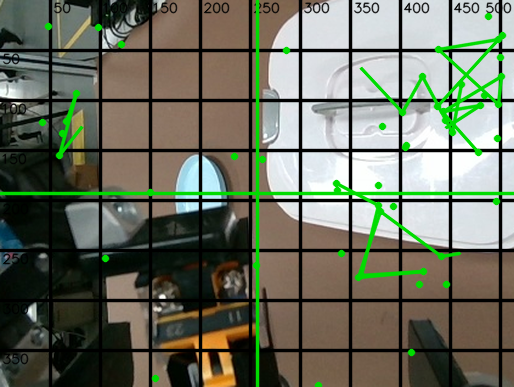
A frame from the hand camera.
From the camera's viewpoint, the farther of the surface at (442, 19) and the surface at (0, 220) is the surface at (442, 19).
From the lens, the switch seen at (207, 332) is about 0.112 m away.
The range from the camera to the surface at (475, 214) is 0.356 m.
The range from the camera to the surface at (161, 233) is 0.116 m.
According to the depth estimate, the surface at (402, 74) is 0.409 m from the camera.
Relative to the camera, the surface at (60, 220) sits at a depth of 0.119 m.
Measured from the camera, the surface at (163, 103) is 1.119 m away.
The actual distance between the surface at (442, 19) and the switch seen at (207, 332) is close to 0.353 m.
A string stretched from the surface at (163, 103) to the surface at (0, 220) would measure 1.037 m.
